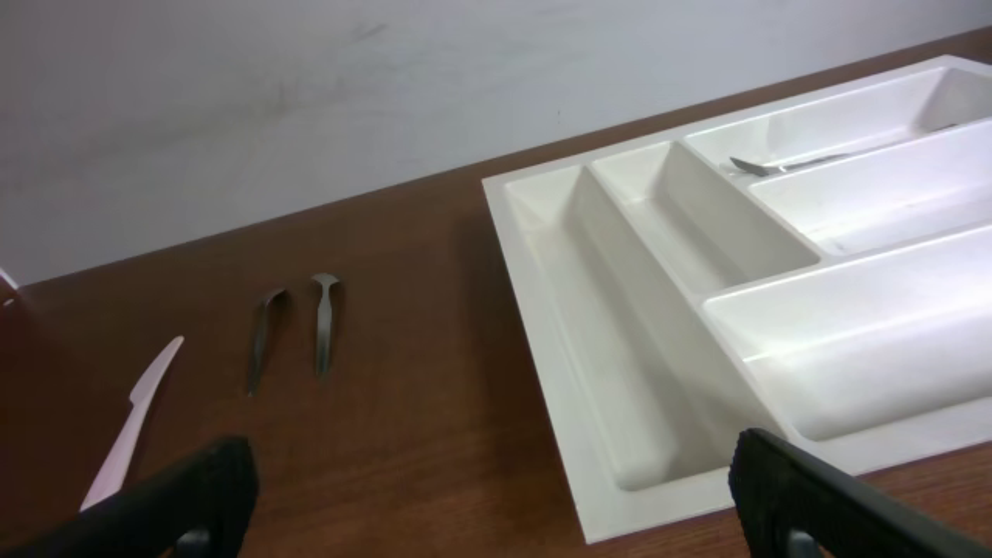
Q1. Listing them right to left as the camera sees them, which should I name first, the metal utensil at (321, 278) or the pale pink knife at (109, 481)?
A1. the metal utensil

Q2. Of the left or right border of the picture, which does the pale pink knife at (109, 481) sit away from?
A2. right

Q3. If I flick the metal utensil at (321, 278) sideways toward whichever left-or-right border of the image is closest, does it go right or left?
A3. left

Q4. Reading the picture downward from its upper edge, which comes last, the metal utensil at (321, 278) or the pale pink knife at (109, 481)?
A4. the pale pink knife

